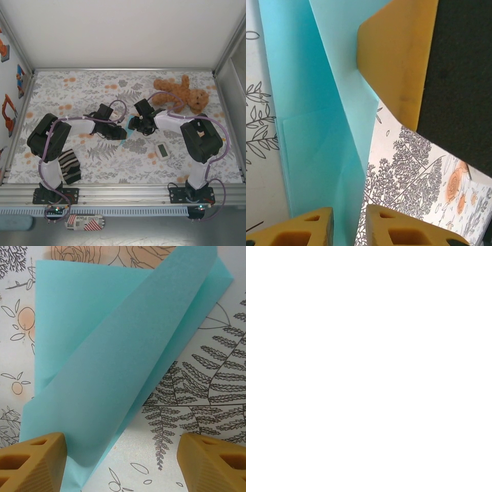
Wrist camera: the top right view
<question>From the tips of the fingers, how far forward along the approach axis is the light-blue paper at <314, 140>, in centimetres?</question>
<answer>1.4</answer>
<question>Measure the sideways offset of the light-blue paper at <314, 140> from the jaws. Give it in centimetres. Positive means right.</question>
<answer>-1.5</answer>
